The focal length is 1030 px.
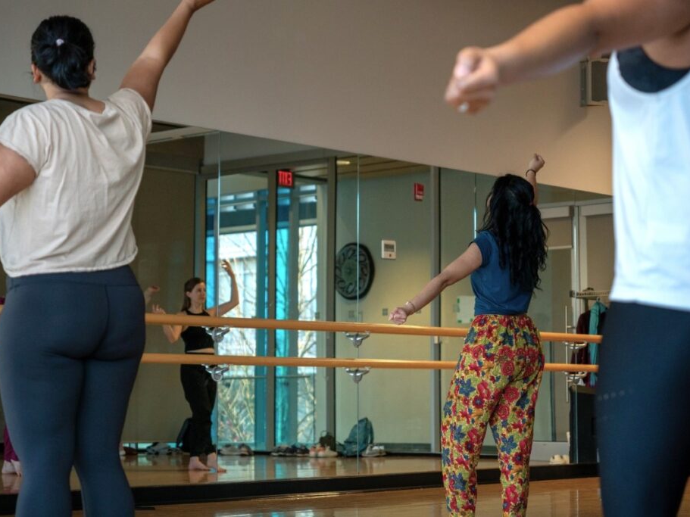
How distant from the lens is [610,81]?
1.32 meters

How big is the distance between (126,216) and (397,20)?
5447 mm

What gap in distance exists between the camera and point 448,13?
7.81 metres

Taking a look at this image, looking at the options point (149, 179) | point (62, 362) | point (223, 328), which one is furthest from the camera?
point (149, 179)

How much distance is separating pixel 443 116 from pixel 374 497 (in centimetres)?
296

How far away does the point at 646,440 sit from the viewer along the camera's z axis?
1.29 meters

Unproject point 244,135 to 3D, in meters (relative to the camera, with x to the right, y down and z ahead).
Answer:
(-0.64, -0.78, 6.53)

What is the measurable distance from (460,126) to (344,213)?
111 centimetres

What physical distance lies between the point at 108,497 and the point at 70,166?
0.71m

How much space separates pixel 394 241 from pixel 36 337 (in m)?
6.04

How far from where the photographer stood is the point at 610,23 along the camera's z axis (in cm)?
117

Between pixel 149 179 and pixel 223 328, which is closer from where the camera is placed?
pixel 223 328

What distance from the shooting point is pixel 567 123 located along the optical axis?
8.74 metres

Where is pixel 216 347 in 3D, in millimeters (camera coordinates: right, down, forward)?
(-836, 580, 6675)

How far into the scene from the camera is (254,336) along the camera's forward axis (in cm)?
797

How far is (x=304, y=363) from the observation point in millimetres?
5846

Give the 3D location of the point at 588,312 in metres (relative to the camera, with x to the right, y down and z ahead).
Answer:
(1.98, 0.44, 8.33)

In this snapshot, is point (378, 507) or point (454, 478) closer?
point (454, 478)

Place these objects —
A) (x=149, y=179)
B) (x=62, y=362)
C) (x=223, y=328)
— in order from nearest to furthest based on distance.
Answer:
1. (x=62, y=362)
2. (x=223, y=328)
3. (x=149, y=179)

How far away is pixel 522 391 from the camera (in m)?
3.87

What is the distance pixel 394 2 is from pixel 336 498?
3.55 metres

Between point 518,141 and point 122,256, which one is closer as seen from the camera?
point 122,256

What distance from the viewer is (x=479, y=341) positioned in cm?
381
